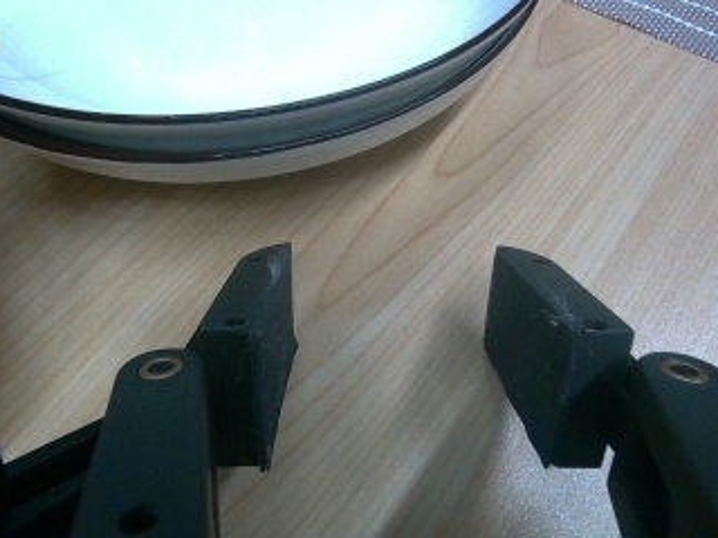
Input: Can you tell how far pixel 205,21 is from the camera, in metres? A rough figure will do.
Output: I'd say 0.15 metres.
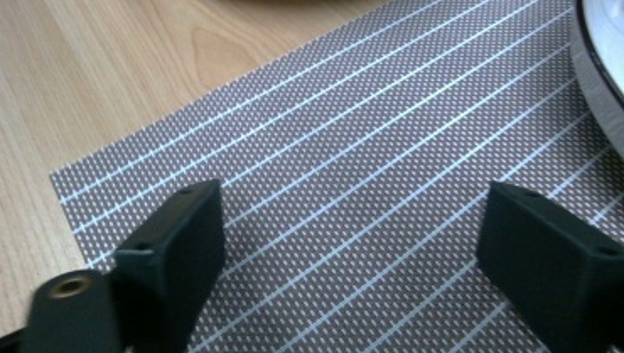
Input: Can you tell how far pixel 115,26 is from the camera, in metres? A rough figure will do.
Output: I'd say 0.16 metres.
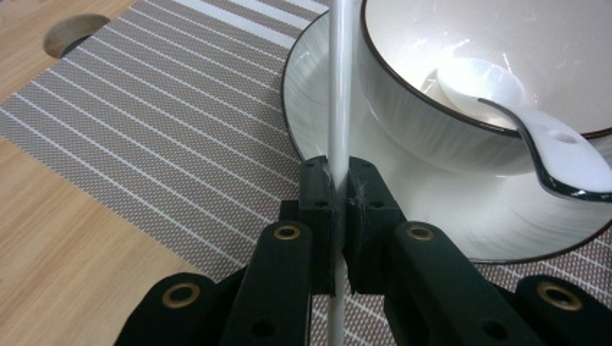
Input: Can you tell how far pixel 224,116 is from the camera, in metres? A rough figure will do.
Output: I'd say 0.19 metres.
